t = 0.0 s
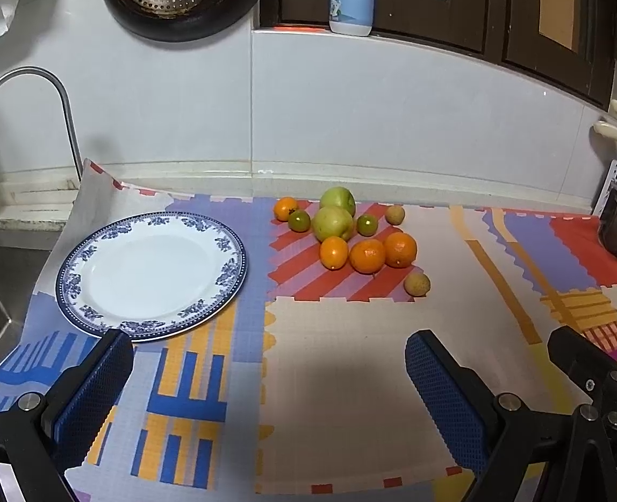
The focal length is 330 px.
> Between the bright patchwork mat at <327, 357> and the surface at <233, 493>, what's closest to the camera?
The surface at <233, 493>.
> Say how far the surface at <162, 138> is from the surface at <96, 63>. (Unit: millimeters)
Approximately 156 mm.
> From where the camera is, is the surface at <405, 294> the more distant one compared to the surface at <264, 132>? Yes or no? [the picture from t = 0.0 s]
No.
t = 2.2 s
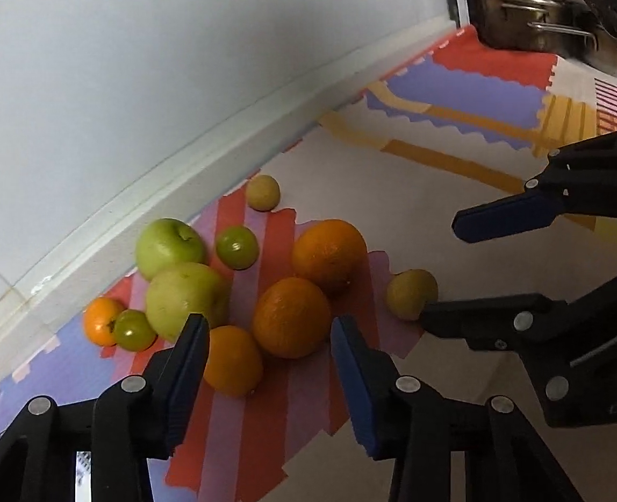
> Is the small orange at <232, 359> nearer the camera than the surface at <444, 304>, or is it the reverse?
The surface at <444, 304>.
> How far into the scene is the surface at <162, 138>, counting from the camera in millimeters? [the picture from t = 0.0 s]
Approximately 423 mm.
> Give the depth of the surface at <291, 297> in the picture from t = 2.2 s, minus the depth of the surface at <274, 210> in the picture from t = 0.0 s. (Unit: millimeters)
-279 mm.
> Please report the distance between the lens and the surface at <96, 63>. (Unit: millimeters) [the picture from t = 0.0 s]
Approximately 338 mm.
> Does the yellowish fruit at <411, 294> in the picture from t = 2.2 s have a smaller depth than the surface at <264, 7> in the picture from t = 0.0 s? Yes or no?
Yes.
